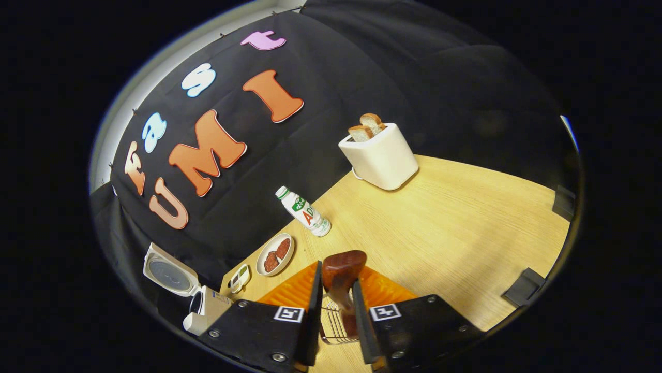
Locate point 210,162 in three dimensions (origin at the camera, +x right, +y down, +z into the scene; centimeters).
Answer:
(-55.0, -14.1, 59.6)

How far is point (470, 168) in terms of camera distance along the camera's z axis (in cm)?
27.0

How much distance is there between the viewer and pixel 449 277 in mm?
160

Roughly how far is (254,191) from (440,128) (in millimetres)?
986

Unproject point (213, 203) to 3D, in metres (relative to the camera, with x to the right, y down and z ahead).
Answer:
(-0.582, 0.075, 0.664)

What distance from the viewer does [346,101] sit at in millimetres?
665

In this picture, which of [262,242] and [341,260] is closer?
[341,260]

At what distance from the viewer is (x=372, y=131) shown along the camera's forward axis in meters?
0.357

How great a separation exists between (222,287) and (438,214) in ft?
3.494

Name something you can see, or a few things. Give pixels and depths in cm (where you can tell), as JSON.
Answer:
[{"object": "wooden table", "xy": [440, 228], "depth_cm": 23.9}, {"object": "pale toaster", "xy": [382, 157], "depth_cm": 34.8}, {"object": "wooden spoon", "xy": [342, 277], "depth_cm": 9.8}, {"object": "small bottle", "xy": [305, 213], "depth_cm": 42.5}, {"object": "little dish", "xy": [239, 276], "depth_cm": 55.4}, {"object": "wire chopstick holder", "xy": [336, 327]}]

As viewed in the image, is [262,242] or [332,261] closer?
[332,261]

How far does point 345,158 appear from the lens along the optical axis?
2.504ft

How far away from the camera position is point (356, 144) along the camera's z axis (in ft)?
1.236

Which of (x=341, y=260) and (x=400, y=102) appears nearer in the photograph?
(x=341, y=260)

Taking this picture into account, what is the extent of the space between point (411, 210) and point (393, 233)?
68 mm

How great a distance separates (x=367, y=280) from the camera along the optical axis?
10.4cm

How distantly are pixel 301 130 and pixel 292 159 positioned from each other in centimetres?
14.8

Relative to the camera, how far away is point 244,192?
2.272 feet
